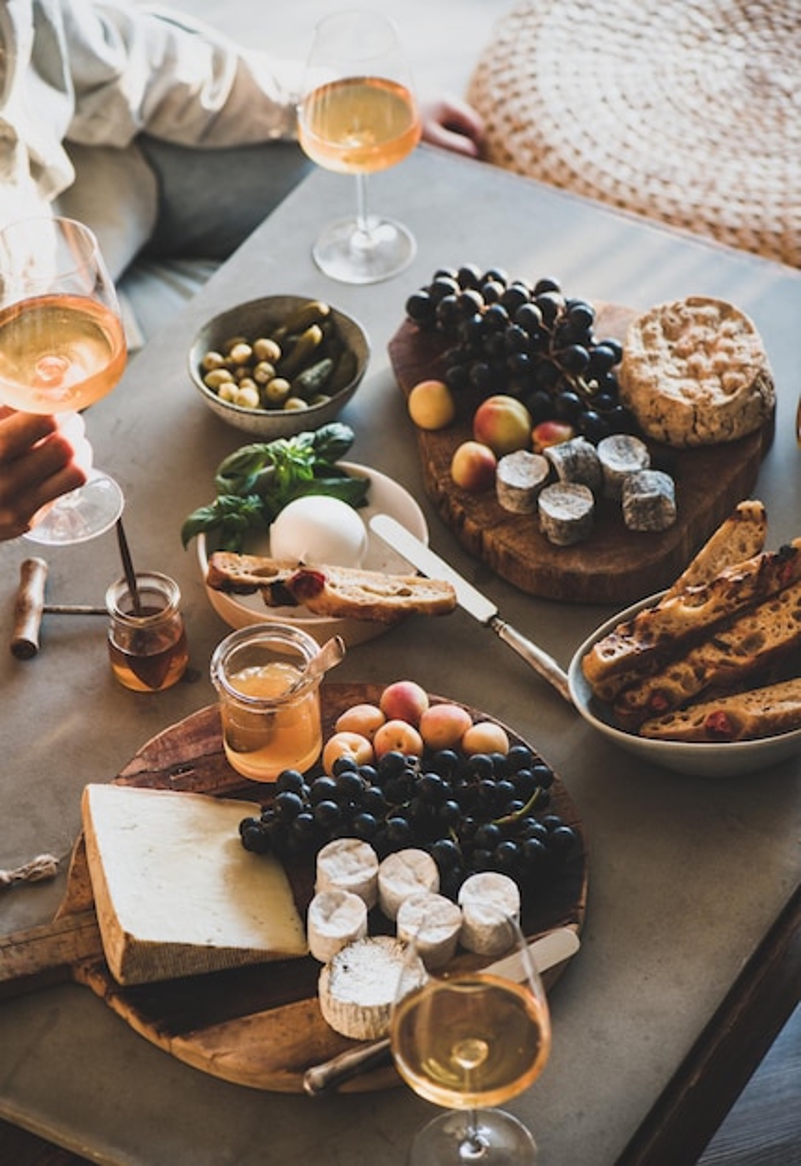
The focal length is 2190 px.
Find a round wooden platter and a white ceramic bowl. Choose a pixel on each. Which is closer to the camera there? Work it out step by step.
Round wooden platter: at (272, 993), depth ≈ 137.3 cm
White ceramic bowl: at (373, 561), depth ≈ 166.2 cm
Depths: 137.3 < 166.2
Closer to the camera: round wooden platter
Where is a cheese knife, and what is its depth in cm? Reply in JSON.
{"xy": [382, 1047], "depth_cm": 131.7}
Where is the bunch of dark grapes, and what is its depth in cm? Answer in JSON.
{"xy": [423, 813], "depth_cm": 142.1}
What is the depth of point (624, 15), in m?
2.459
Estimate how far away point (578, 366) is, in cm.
169.0
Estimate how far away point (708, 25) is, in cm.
245.0
